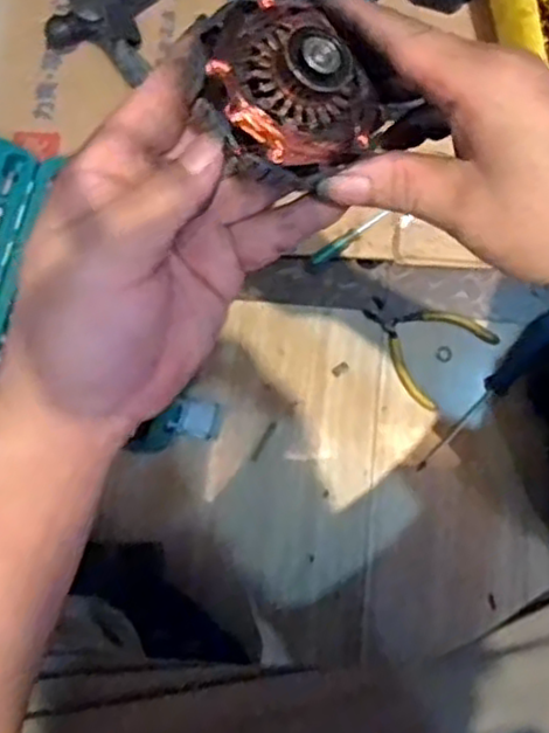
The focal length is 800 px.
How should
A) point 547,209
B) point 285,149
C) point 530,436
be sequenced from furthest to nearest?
point 530,436
point 285,149
point 547,209

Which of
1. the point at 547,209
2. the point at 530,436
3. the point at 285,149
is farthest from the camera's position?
the point at 530,436

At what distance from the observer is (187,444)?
77.6 cm

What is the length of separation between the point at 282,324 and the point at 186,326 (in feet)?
1.589

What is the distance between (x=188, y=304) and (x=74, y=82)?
2.018 feet

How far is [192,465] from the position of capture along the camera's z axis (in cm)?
77.4

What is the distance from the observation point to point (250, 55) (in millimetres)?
284

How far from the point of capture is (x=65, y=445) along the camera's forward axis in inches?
11.63

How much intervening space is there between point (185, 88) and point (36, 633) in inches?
7.98

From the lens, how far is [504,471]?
0.762 meters

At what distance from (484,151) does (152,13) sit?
673 millimetres

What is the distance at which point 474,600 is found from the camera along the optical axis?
0.759m

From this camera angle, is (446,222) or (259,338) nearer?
(446,222)

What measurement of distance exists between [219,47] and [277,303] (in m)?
0.520

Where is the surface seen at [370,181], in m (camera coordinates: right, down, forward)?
(0.036, -0.068, 0.289)

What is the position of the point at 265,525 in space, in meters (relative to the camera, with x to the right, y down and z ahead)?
(-0.005, 0.139, 0.770)

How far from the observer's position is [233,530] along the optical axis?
2.526 feet

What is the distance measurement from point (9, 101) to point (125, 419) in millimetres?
637

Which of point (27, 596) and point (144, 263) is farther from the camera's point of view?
point (27, 596)

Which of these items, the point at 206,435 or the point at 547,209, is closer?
the point at 547,209

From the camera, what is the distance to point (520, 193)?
0.258 meters

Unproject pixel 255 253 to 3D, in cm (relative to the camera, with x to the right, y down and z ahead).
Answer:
(-0.7, -4.5, 31.7)

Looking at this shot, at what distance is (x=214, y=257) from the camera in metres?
0.316
